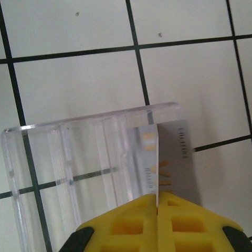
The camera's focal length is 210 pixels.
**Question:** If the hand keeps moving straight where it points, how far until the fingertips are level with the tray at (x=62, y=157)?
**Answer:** 2.6 inches

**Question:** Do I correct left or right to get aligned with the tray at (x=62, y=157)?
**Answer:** Left

